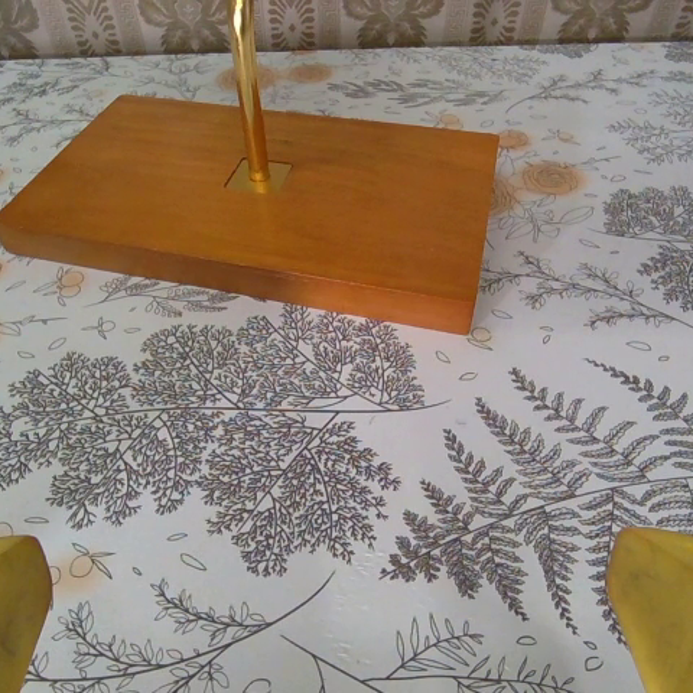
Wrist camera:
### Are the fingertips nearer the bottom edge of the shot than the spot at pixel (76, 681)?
No.

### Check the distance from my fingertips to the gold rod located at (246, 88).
The gold rod located at (246, 88) sits 7.8 inches from the gripper's fingertips.

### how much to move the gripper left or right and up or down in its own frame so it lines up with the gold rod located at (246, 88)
In gripper coordinates, pointing the fingers straight at the gold rod located at (246, 88) calls for a shift of 1.2 inches left and 2.8 inches up.

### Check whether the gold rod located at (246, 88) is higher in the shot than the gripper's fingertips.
Yes.

